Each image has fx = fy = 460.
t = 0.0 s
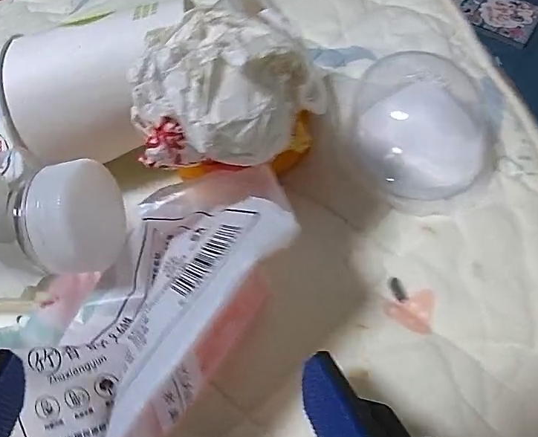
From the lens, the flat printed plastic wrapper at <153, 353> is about 108 millimeters away.
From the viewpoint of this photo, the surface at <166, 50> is 127 millimeters away.
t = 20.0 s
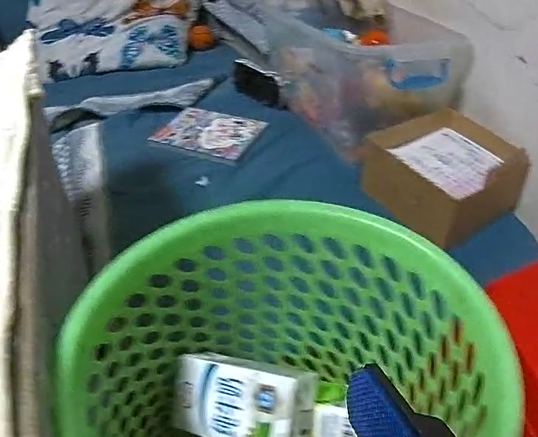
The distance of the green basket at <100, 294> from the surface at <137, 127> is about 791 millimeters.
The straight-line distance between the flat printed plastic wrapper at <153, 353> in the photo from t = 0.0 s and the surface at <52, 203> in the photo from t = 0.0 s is 60 millimeters.
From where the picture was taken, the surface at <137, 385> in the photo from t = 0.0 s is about 105 millimeters away.
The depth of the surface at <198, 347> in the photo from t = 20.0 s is 370 millimeters.
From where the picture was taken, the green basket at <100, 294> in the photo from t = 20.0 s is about 264 millimeters away.
